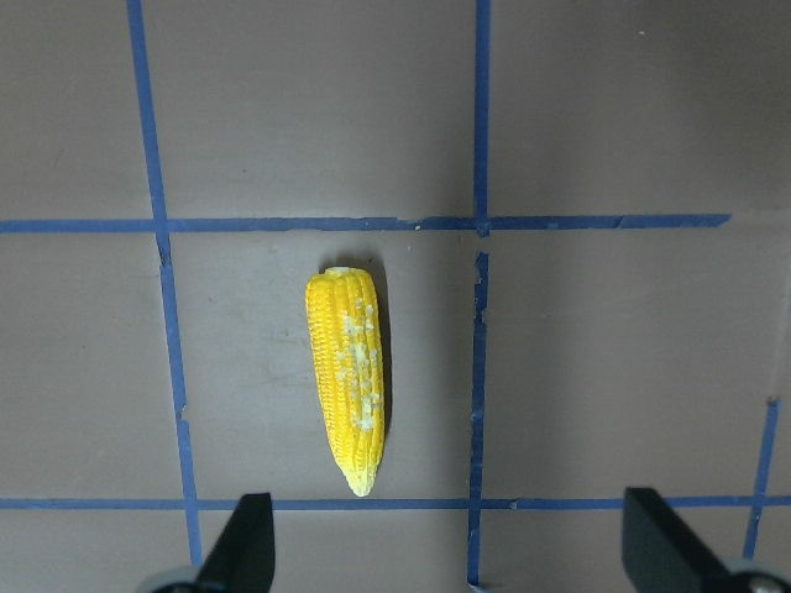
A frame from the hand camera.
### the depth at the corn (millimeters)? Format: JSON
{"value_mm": 396}

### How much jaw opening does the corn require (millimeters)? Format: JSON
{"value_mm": 47}

